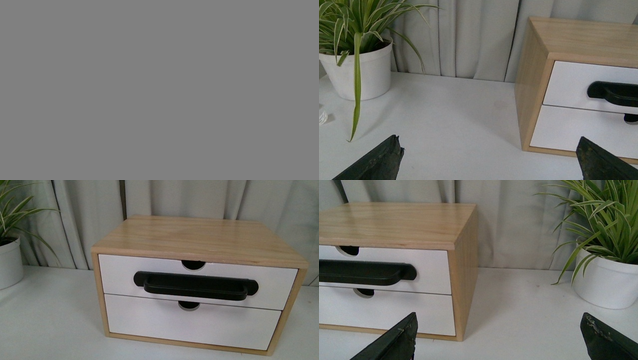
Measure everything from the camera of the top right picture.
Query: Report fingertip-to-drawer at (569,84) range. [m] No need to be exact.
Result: About 0.29 m.
